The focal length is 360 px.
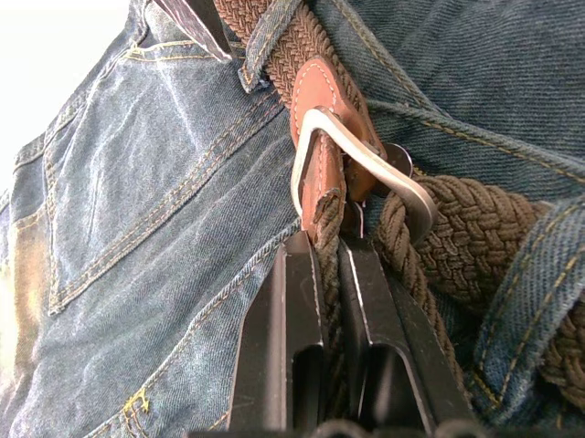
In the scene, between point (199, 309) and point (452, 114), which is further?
point (199, 309)

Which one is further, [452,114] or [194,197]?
[194,197]

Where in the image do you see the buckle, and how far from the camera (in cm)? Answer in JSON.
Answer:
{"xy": [351, 161], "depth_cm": 8.4}

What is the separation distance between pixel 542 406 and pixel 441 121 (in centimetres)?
6.9

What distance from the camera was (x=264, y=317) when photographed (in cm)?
6.4

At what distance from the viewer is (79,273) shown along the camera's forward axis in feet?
0.69

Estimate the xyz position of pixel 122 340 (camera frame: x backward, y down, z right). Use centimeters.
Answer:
(-16.9, 5.8, -8.0)

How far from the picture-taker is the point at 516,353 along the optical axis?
0.07m

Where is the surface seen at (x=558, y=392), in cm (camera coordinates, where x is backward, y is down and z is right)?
(-6.7, 3.3, 5.0)

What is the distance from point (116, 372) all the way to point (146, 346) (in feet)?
0.09

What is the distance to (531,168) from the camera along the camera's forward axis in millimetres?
85

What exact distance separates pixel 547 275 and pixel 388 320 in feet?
0.11

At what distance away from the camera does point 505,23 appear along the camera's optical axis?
3.82 inches

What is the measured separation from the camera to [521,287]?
0.07 meters

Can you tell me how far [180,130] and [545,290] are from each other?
168 millimetres

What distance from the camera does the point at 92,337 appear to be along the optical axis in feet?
0.61

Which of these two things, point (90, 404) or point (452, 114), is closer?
point (452, 114)

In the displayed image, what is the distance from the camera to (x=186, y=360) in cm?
13.8
